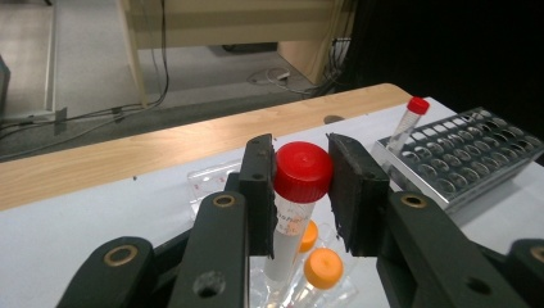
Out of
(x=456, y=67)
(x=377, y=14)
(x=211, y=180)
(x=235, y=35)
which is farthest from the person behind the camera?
(x=235, y=35)

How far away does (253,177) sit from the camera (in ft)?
0.26

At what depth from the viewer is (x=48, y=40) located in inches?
79.15

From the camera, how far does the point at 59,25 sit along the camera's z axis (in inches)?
88.29

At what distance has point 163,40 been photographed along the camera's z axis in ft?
4.25

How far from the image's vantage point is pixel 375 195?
0.250 feet

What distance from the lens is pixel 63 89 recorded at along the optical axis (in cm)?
159.4

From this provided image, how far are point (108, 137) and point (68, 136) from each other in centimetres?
17.8

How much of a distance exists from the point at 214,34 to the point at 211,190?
1413mm

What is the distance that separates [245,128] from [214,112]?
118.8cm

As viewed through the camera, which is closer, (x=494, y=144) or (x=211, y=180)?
(x=211, y=180)

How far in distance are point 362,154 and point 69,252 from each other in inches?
11.45

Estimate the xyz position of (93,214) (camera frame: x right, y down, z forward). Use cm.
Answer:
(-18.6, 6.5, 29.0)

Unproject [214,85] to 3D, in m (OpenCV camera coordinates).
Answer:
(-0.367, -0.449, 1.837)

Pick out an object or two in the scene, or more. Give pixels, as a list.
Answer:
- red-capped clear plastic tube [297,199]

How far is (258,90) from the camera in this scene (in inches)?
73.02

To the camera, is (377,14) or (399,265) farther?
(377,14)

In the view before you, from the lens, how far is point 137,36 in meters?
1.30
